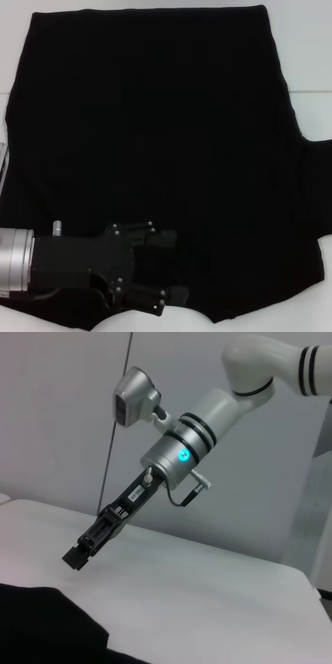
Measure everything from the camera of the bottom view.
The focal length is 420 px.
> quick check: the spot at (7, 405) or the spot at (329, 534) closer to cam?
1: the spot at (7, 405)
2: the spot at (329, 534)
1
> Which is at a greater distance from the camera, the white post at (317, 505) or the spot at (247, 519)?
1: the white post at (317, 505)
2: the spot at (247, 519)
1
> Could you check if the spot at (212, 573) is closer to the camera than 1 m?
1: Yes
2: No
1
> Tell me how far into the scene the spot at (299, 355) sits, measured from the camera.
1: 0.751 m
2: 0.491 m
2
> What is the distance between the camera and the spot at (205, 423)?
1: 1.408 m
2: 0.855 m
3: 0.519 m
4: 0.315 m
3
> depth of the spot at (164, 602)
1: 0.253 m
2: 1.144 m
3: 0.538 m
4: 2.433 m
3
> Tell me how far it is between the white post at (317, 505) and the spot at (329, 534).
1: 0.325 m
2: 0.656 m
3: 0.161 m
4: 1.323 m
3
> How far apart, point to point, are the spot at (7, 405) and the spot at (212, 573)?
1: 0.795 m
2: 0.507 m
2
